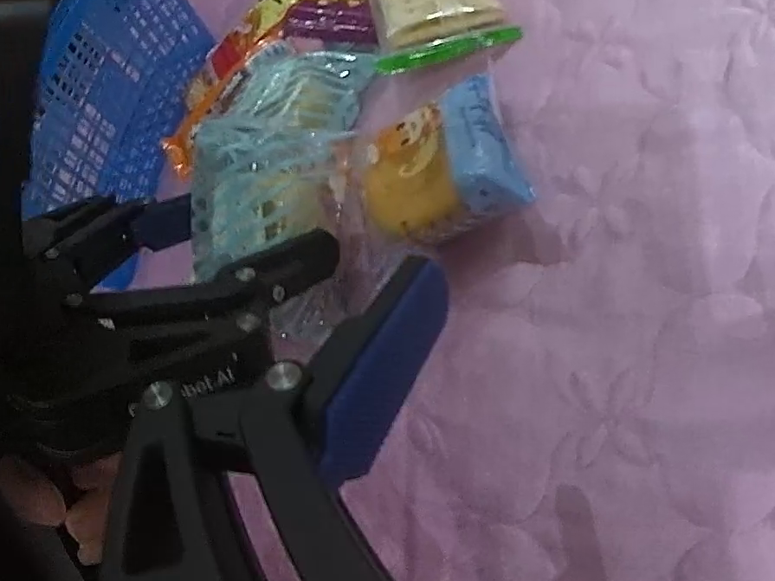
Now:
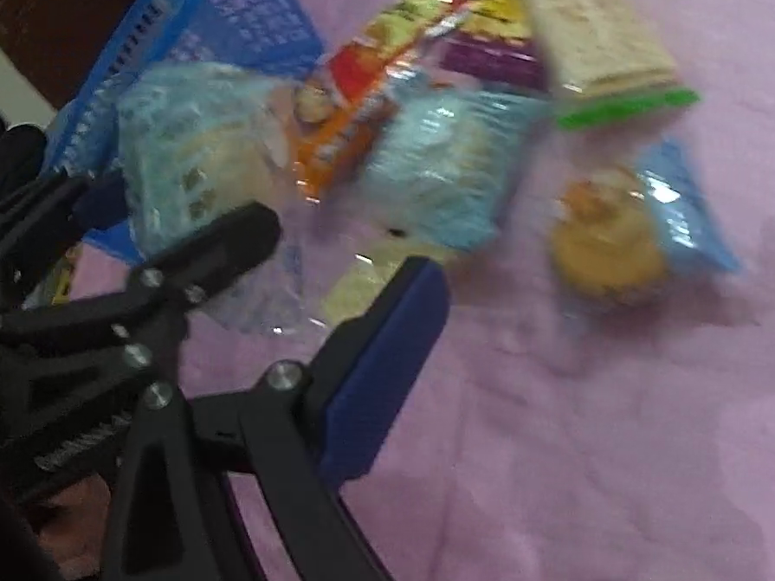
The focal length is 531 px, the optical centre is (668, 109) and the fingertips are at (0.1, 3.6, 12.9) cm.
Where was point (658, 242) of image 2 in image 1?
[452, 174]
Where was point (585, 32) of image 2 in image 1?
out of view
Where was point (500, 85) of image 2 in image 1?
[341, 45]
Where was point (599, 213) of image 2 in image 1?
[405, 152]
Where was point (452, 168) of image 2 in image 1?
[282, 124]
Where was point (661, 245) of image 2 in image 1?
[454, 177]
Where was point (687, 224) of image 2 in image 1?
[480, 153]
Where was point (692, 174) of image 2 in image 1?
[496, 104]
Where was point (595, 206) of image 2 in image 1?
[402, 146]
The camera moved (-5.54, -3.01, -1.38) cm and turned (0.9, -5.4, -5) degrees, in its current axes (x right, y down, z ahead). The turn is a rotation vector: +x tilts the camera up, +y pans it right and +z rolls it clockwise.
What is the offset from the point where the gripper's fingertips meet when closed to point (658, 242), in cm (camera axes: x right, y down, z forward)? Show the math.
Same point in image 1: (452, 174)
Lens distortion: too large to triangulate
Depth by eye ≈ 19.1 cm
Right of the camera = (x - centre x) × depth / focal length = (658 - 668) × 19.1 / 531 = -0.4 cm
Down from the camera = (y - centre y) × depth / focal length = (242 - 109) × 19.1 / 531 = 4.8 cm
Offset = (right, down, depth) - fingertips = (-0.4, 4.8, 19.1) - (0.1, 3.6, 12.9) = (-0.5, 1.2, 6.2) cm
Is that point where the fingertips would close? no
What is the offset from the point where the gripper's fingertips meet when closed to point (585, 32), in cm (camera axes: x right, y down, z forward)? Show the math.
Same point in image 1: out of view, so can't triangulate
Depth by eye ≈ 26.4 cm
Right of the camera = (x - centre x) × depth / focal length = (585 - 668) × 26.4 / 531 = -4.1 cm
Down from the camera = (y - centre y) × depth / focal length = (32 - 109) × 26.4 / 531 = -3.8 cm
Offset = (right, down, depth) - fingertips = (-4.1, -3.8, 26.4) - (0.1, 3.6, 12.9) = (-4.2, -7.4, 13.5) cm
Is that point where the fingertips would close? no
